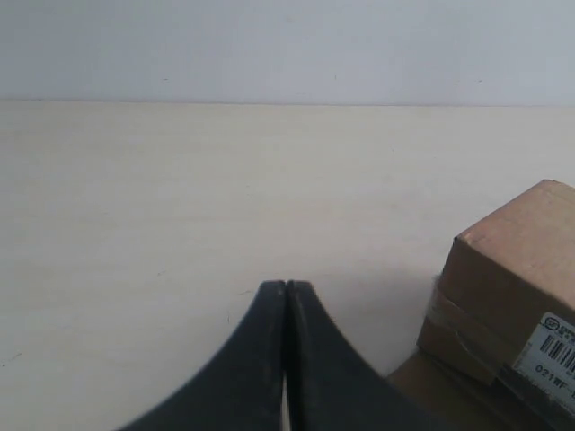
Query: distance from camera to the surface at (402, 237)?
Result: about 43.9 cm
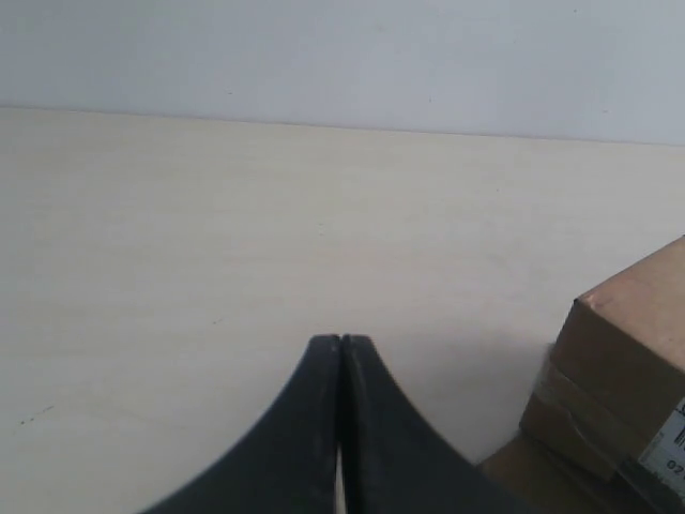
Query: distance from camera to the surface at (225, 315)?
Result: about 38.2 cm
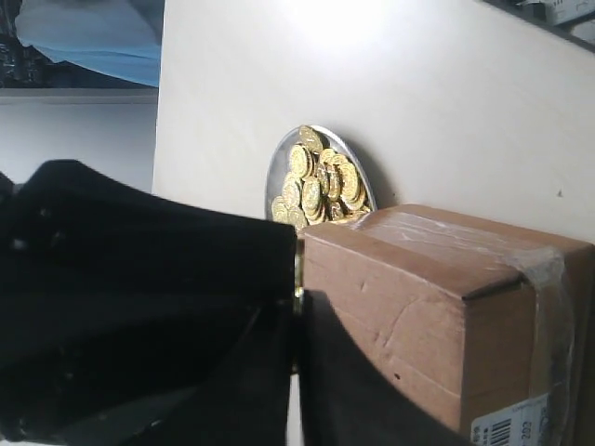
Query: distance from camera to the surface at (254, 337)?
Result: about 9.0 cm
